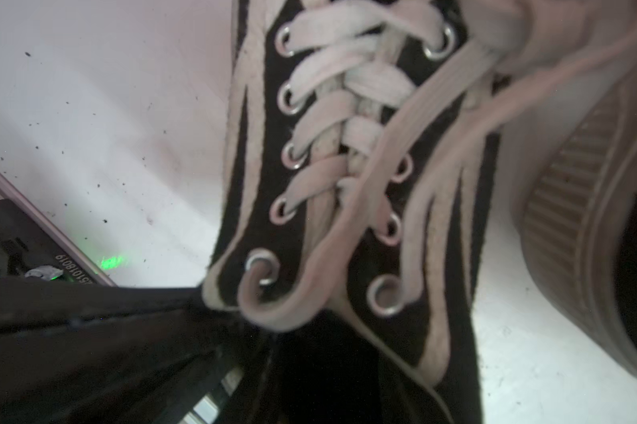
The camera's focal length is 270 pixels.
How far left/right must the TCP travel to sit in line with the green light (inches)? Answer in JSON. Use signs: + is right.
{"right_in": -6.9}
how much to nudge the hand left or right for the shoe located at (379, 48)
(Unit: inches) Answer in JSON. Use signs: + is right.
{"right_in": 0.4}
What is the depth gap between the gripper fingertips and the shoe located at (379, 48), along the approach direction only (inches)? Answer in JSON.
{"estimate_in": 0.6}
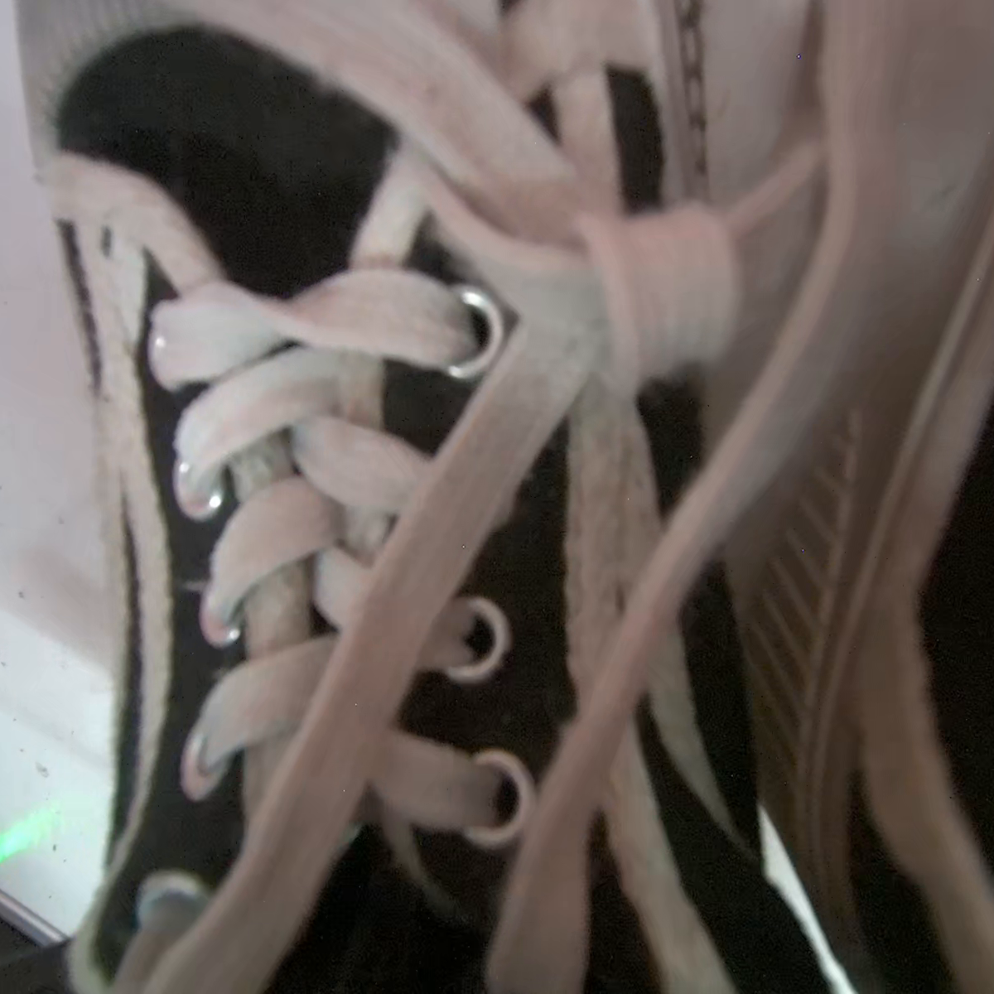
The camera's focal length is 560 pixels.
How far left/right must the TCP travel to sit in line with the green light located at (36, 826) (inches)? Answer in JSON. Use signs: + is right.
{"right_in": -6.5}
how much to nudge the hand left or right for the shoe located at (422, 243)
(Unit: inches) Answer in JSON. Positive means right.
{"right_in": -0.4}
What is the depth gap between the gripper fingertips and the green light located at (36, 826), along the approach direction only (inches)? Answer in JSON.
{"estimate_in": 2.3}
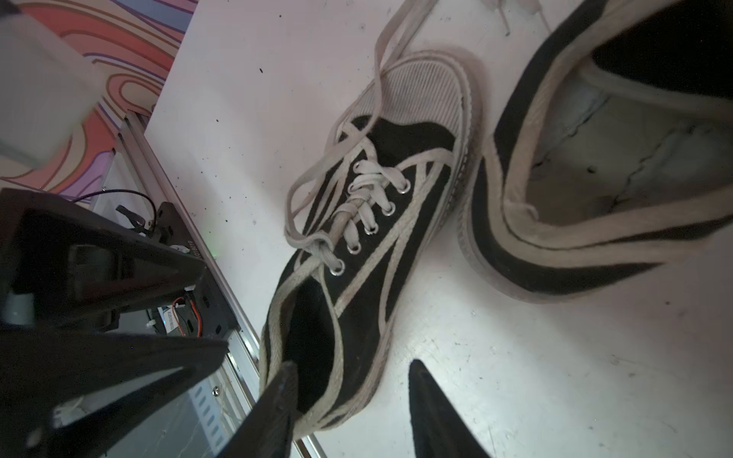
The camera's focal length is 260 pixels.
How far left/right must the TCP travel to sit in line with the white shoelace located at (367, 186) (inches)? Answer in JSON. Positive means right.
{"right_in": 0.3}
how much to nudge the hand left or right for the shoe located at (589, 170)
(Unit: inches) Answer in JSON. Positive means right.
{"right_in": 4.9}
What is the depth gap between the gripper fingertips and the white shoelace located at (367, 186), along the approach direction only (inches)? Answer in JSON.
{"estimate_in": 3.8}
